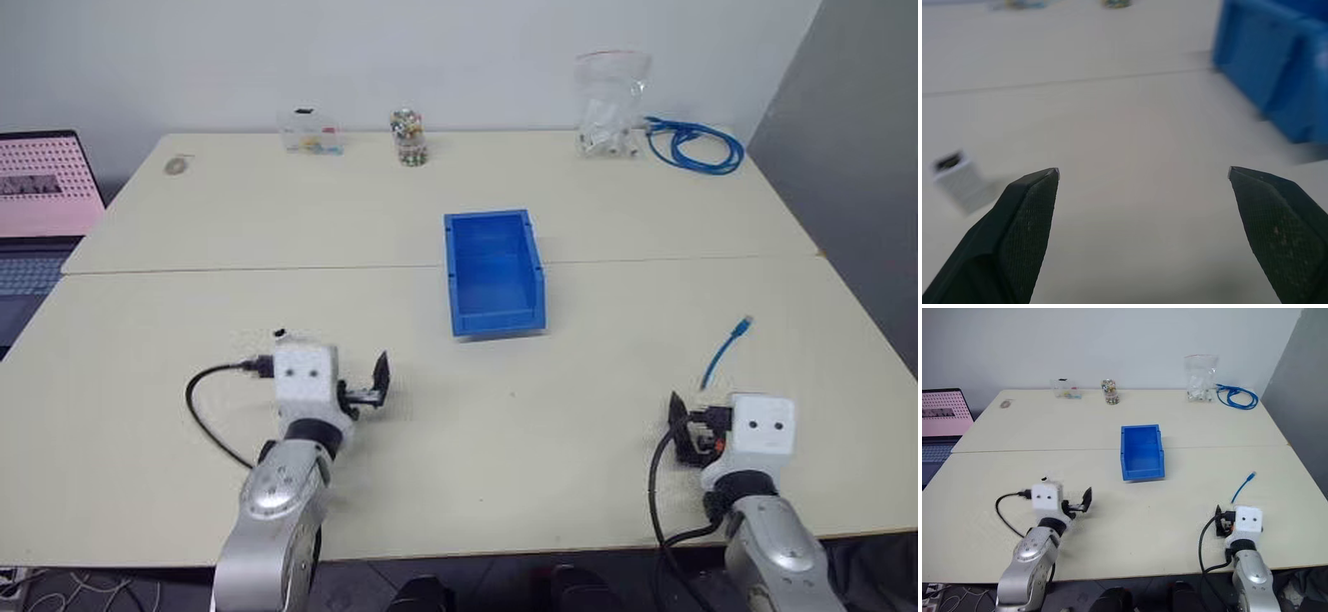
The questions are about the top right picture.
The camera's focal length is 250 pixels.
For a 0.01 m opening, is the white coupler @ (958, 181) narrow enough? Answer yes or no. no
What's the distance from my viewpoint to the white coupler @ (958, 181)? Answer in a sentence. The camera sees the white coupler @ (958, 181) at a depth of 14.2 cm.
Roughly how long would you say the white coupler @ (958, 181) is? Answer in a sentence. The longest measurement of the white coupler @ (958, 181) is around 3.9 cm.
